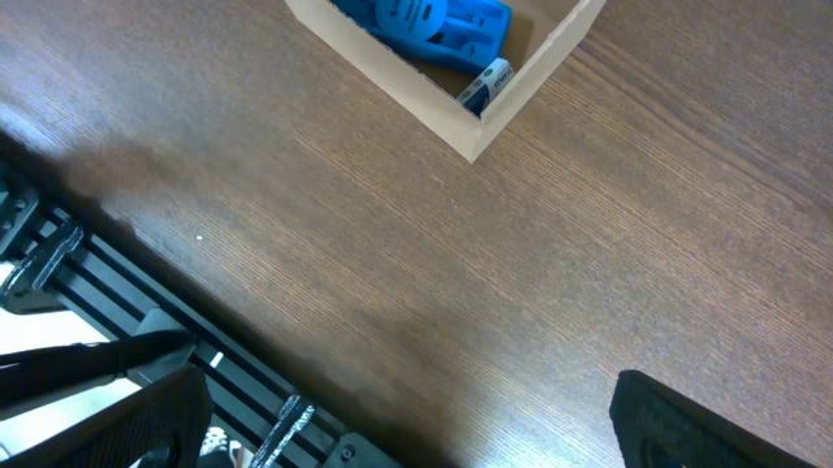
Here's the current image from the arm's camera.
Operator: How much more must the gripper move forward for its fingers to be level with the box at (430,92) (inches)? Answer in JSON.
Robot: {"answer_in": 8.0}
